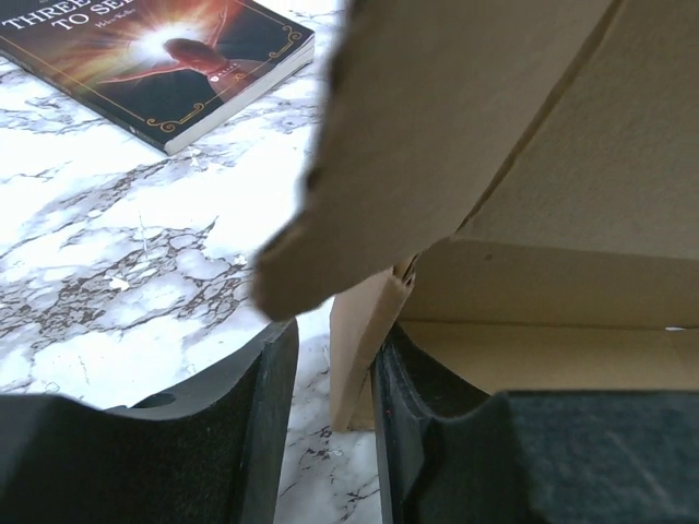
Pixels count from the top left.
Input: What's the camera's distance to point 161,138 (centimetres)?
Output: approximately 24.1 centimetres
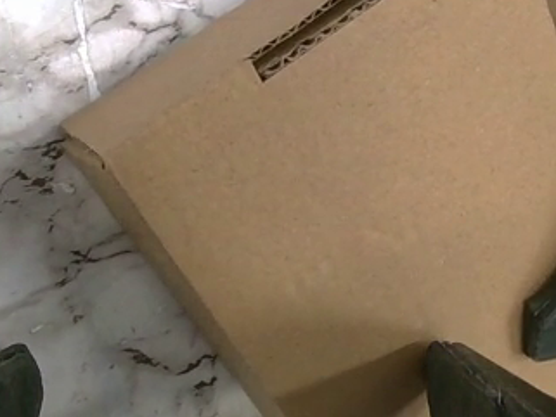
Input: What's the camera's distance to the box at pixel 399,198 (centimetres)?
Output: approximately 13.6 centimetres
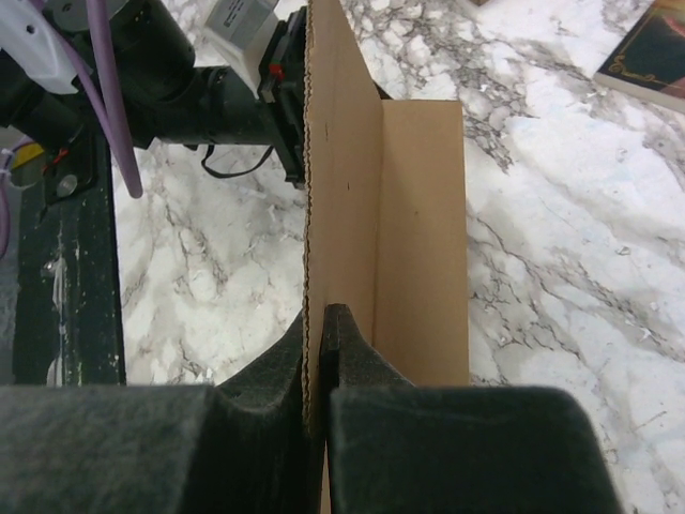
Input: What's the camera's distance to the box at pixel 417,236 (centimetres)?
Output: approximately 22.7 centimetres
